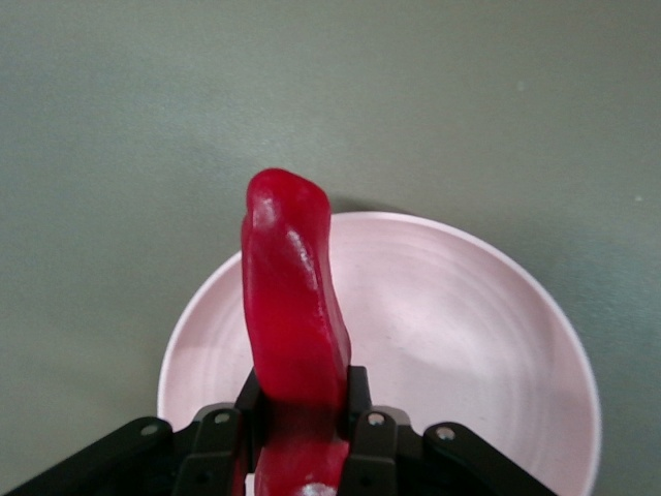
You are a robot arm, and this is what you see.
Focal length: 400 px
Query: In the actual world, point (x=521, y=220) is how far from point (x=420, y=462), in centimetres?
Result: 12.5 centimetres
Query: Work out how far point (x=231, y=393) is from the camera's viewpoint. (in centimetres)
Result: 20.0 centimetres
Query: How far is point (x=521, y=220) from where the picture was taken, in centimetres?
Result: 18.6 centimetres
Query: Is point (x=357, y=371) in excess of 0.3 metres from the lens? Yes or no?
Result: No
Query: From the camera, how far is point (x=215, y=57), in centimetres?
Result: 19.1 centimetres
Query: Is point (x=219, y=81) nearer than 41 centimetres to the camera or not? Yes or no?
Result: Yes
